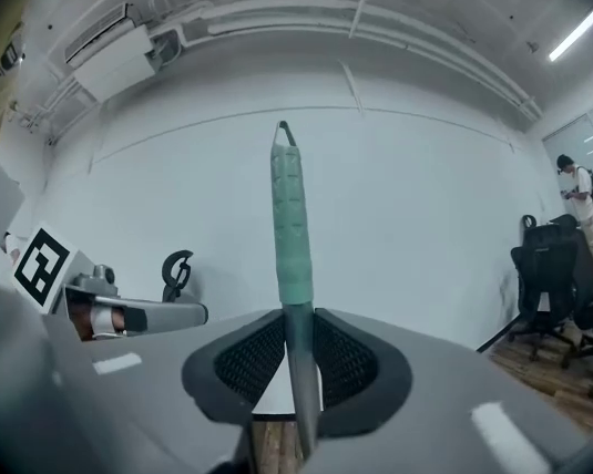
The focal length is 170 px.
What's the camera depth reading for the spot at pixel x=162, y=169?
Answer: 96.6 cm.
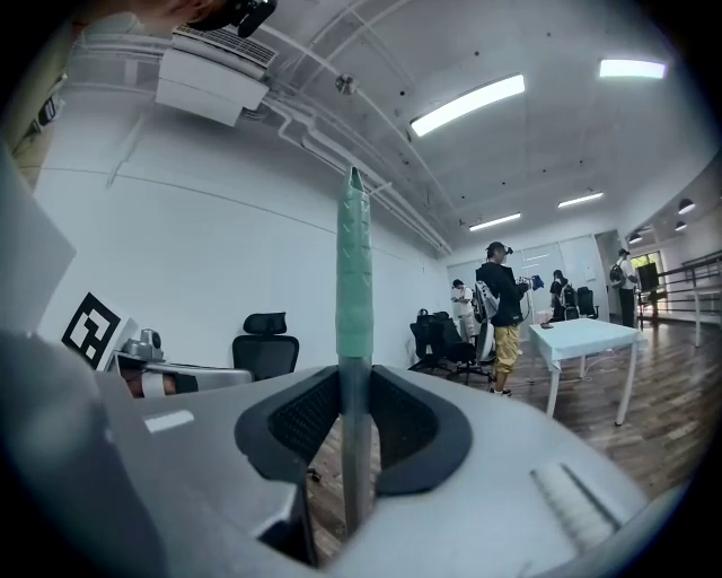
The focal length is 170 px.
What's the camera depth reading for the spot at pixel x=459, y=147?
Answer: 219.9 cm.
